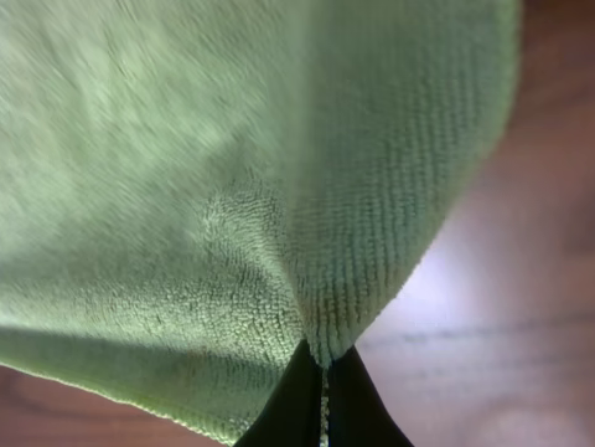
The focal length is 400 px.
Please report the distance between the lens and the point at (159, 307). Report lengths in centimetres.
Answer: 18.0
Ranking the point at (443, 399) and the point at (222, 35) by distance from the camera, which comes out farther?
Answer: point at (443, 399)
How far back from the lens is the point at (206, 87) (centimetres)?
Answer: 13.6
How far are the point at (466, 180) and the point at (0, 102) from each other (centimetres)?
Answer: 17.8
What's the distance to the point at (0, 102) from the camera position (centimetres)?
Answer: 16.3
